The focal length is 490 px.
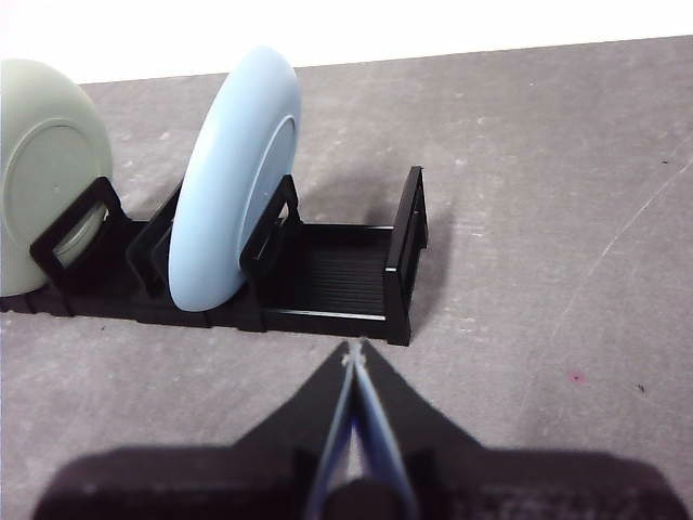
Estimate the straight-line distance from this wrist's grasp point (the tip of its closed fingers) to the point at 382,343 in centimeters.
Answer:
23.4

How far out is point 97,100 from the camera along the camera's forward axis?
819mm

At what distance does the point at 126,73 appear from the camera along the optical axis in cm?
86.4

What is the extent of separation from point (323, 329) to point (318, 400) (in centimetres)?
28.2

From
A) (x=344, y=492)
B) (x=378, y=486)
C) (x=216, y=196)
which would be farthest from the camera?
(x=216, y=196)

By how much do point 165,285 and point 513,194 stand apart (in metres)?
0.320

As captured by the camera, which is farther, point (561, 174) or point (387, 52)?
point (387, 52)

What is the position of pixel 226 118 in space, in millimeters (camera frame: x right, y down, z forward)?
(-71, -77, 270)

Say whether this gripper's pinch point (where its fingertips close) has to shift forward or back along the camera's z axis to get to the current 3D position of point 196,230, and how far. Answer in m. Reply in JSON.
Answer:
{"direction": "forward", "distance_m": 0.146}

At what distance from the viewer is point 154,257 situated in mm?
362

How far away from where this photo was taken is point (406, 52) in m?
0.734

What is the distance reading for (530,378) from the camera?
32.2cm

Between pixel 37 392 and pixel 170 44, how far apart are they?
628mm

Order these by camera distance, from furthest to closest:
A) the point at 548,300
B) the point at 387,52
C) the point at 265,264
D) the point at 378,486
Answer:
1. the point at 387,52
2. the point at 265,264
3. the point at 548,300
4. the point at 378,486

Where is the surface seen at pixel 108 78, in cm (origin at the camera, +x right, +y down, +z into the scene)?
(-44.2, -32.4, 88.1)

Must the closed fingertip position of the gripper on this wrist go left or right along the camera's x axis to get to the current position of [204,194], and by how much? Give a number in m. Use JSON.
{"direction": "left", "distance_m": 0.084}

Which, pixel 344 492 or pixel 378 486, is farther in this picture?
pixel 344 492

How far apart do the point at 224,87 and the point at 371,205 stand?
0.779ft

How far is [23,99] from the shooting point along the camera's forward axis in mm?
359

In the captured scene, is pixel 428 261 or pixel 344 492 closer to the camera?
pixel 344 492

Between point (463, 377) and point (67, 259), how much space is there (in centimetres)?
36.3

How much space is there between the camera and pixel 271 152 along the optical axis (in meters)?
0.321

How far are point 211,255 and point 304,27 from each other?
56.2cm

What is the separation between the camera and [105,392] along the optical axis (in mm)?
373

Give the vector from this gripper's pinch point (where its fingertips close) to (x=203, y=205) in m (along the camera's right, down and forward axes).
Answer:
(-0.085, -0.056, 0.141)

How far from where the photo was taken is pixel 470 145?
0.533m

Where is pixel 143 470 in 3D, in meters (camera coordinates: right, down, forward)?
(-0.023, 0.023, 0.054)
